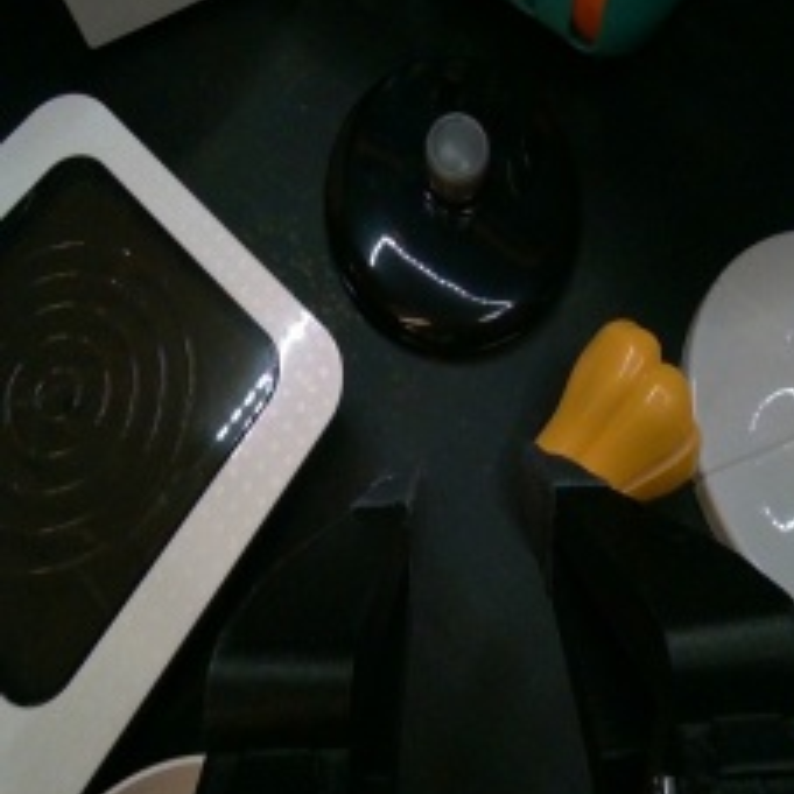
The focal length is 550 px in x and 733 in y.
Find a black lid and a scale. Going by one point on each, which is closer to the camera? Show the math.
Black lid: pixel (456, 211), depth ≈ 22.5 cm
Scale: pixel (124, 351), depth ≈ 18.8 cm
Compare the depths: 18.8 < 22.5
Answer: scale
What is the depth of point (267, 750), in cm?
7.0
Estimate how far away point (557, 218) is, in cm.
23.2
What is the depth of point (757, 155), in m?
0.259
